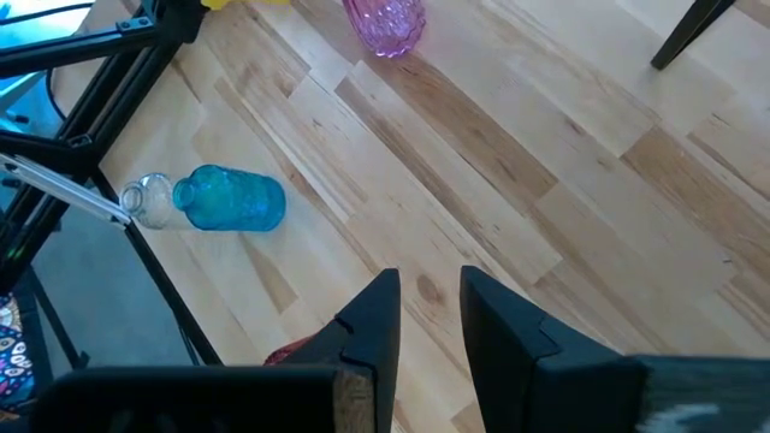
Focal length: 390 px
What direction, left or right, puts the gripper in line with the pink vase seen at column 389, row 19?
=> left
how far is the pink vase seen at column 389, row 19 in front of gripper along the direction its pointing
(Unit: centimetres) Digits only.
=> 30.6
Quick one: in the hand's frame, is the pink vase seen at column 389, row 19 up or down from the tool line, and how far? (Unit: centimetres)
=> up 10.0
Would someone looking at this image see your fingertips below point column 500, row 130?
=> yes
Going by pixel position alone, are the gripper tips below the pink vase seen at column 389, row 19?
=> yes
